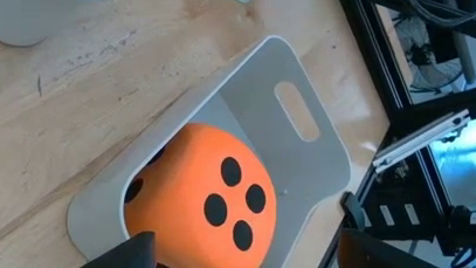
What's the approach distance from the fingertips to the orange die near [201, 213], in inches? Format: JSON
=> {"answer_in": 3.0}
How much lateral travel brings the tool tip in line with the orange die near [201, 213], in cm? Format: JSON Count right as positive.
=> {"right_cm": -1.5}
